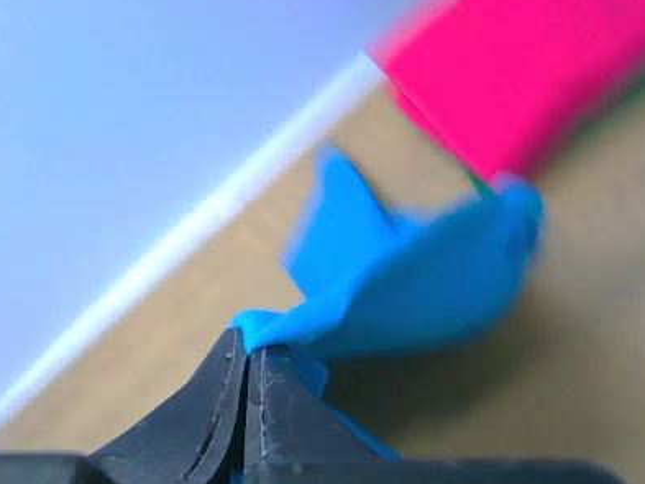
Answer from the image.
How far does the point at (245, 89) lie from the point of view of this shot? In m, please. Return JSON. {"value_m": 0.717}
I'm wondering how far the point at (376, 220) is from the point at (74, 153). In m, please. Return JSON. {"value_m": 0.336}
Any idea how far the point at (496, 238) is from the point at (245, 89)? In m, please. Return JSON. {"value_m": 0.545}
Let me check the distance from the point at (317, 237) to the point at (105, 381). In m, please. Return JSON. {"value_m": 0.384}
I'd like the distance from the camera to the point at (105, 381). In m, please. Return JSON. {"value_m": 0.867}
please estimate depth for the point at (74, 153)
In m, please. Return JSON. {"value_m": 0.696}
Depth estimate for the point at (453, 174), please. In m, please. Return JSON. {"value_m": 0.642}
